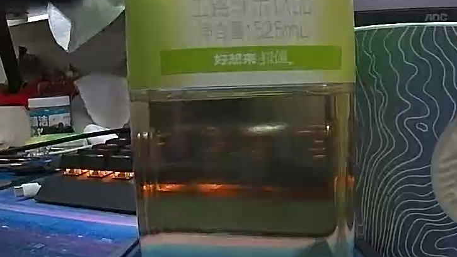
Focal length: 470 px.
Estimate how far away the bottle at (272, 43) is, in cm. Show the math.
Physical span ≈ 5.1 cm
Endpoints: (127, 49), (353, 41)
Span in pixels = √((353 − 127)² + (49 − 41)²) = 226 px
Distance = focal length × physical span / span in pixels = 470 × 5.1 / 226 = 10.6 cm
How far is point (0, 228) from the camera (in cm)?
24.8
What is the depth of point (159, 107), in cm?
10.0
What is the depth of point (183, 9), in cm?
9.7
